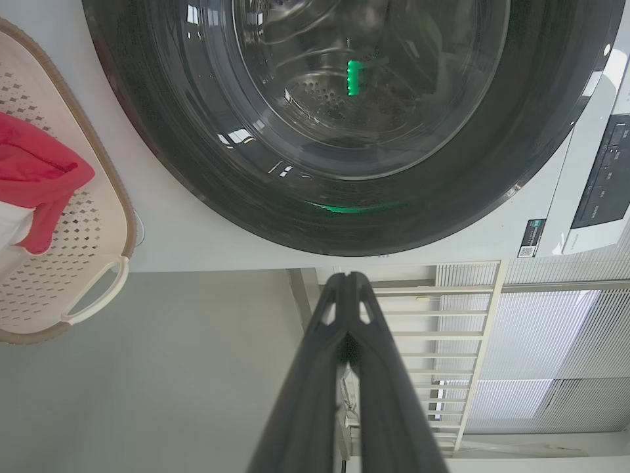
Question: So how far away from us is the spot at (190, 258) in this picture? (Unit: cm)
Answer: 53.4 cm

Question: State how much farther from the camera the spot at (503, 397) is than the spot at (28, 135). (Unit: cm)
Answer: 174.4 cm

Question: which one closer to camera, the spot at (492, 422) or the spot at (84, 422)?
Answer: the spot at (84, 422)

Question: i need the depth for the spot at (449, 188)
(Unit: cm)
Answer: 39.4 cm

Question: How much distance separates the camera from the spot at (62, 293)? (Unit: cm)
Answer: 43.3 cm

